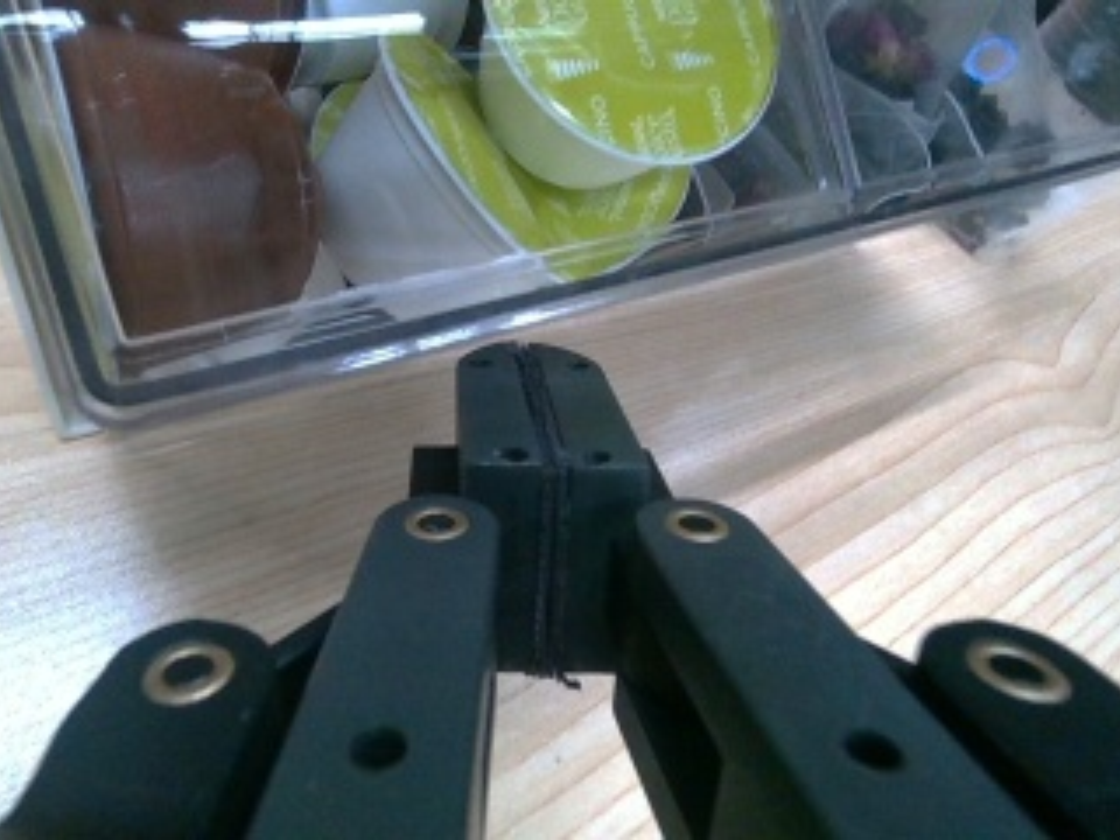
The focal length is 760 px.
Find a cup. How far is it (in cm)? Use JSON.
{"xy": [624, 85], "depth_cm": 11.9}
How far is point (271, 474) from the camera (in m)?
0.165
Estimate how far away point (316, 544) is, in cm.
16.0
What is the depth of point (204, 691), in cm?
5.8
